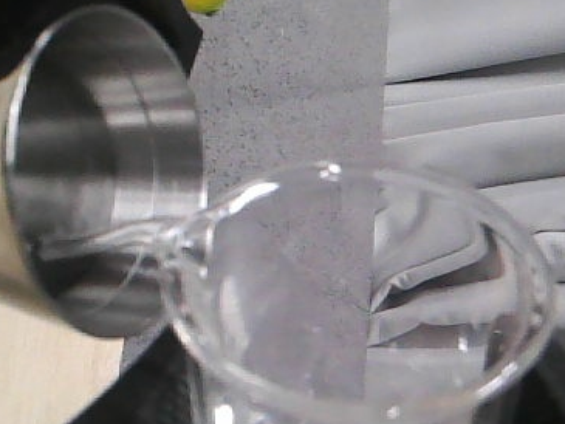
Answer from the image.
(1) Where along the depth axis is the surface at (169,70), counting from the camera, in centimetres?
Solution: approximately 12.2 centimetres
(2) Where along the depth axis is the surface at (393,23), counting from the camera, in centimetres?
Solution: approximately 67.9 centimetres
(3) Where along the depth axis is the surface at (446,198), counting from the camera, in centimetres?
Solution: approximately 11.1 centimetres
(4) Where along the depth axis is the surface at (76,362), counting from the camera, in centimetres?
Solution: approximately 29.2 centimetres
(5) Where along the depth axis is the surface at (191,96), counting from the camera, in centimetres?
Solution: approximately 12.5 centimetres
(6) Where along the depth axis is the surface at (318,273), counting from the camera, in centimetres?
Solution: approximately 12.2 centimetres
(7) How far from the camera would you say the surface at (203,418) is, in centimetres?
Solution: approximately 10.7 centimetres
